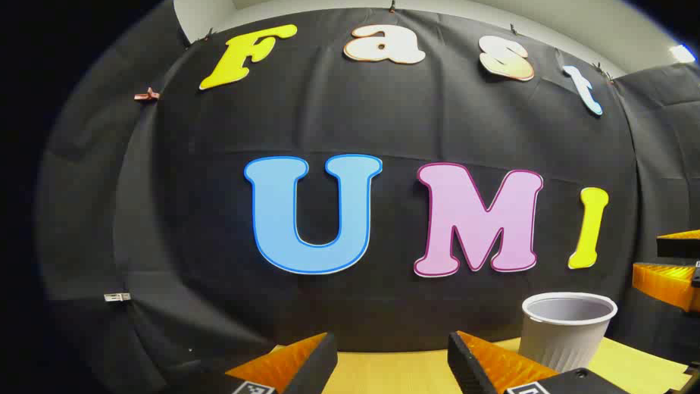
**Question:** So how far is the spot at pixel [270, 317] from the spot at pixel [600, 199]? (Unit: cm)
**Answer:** 107.7 centimeters

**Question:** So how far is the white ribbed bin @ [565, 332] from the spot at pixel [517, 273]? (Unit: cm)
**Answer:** 29.0 centimeters

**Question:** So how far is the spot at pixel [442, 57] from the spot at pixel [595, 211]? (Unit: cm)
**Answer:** 70.1 centimeters

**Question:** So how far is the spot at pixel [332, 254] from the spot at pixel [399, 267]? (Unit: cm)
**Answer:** 15.8 centimeters

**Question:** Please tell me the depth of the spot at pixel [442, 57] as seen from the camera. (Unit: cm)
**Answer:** I'd estimate 52.3 centimeters.

